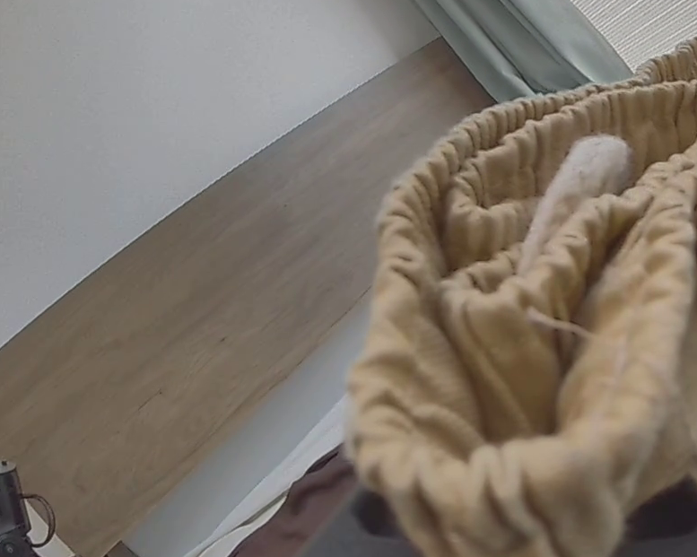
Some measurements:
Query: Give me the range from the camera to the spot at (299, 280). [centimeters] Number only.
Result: 102.7
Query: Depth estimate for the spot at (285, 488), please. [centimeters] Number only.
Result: 79.0
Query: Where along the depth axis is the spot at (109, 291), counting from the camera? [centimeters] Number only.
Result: 95.0
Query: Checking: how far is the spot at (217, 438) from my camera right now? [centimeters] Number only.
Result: 95.1
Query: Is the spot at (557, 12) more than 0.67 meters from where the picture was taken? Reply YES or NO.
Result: YES.
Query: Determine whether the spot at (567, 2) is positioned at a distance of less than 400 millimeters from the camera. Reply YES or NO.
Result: NO.
